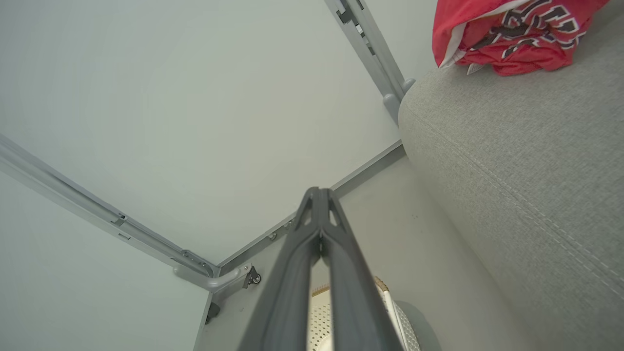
Based on this photo, what's the distance between the surface at (346, 45) and the surface at (231, 179)? I need it in cm.

55.2 centimeters

The surface at (294, 289) and the surface at (66, 228): distance? I need it in cm.

92.1 centimeters

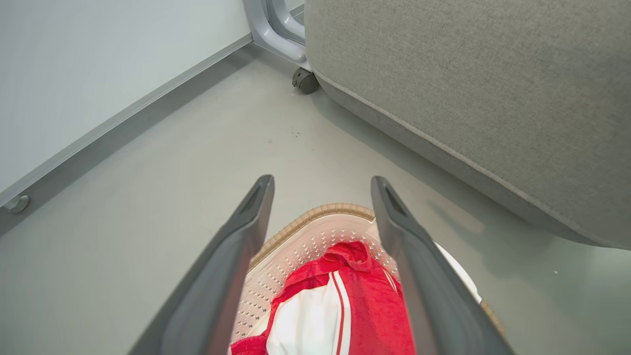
Based on this photo, what's the distance between the surface at (447, 34) and the surface at (517, 14)? I need it in cm.

5.9 centimeters

The surface at (219, 151) and the surface at (471, 240): distance? I need it in cm.

48.3 centimeters

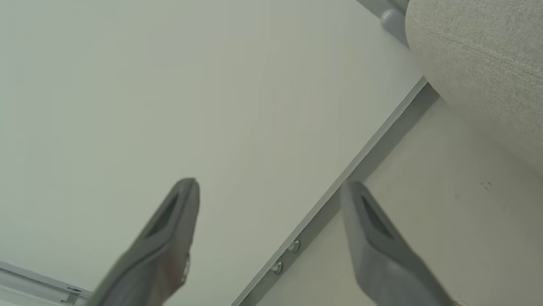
Based on this photo, what's the distance between the surface at (295, 270) and the surface at (165, 253)? I need it in cm.

94.2 centimeters

The surface at (520, 104) and the surface at (459, 158): distance? I need it in cm.

44.7 centimeters

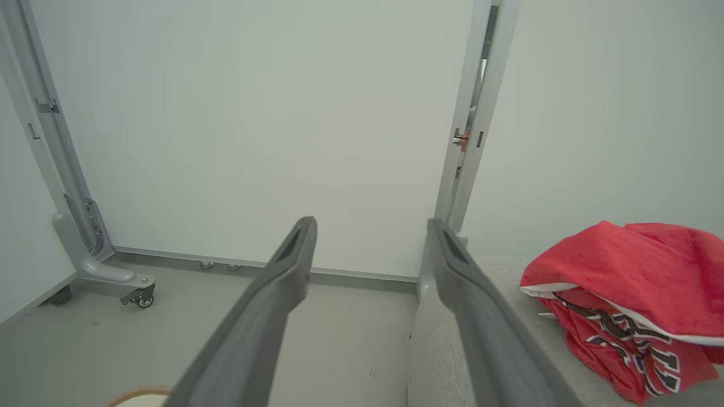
Based on this photo, what's the distance between the surface at (616, 164) and the surface at (273, 109)? I need it in cm.

79.4 centimeters

The surface at (59, 288) and the surface at (646, 31): distance? I need it in cm.

143.8 centimeters

